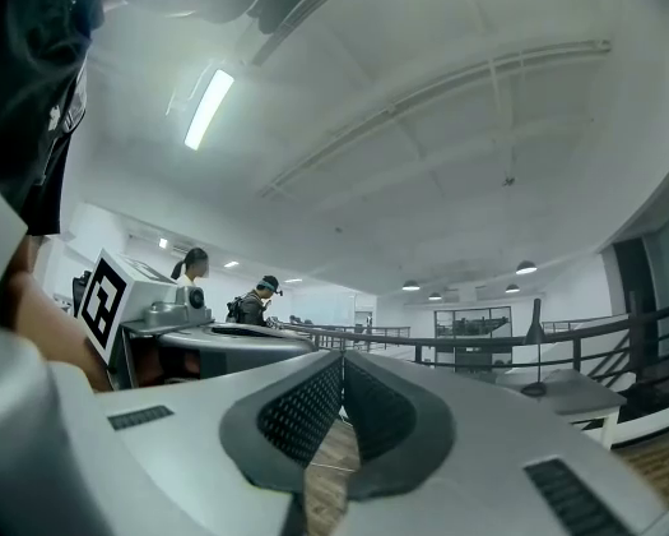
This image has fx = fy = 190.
what depth is pixel (432,109) at
I need it in meters. Roughly is fine.
Answer: 2.0m
What depth would a depth sensor at the camera report for pixel (343,171)? I need it in meters. Roughly is fine.
Answer: 3.4m
Which one's further back, pixel (189,138) or pixel (283,114)?
Answer: pixel (283,114)
Pixel (432,109) and pixel (283,114): distance? I need it in meters. Roughly is fine.
Answer: 2.1m
So how far away from us is pixel (223,111) in this picture? I need it in meters. Roughly is fine.
Answer: 2.1m
What's the camera's distance to pixel (349,120)? I need it in meters. Roughly is fine.
Answer: 2.2m
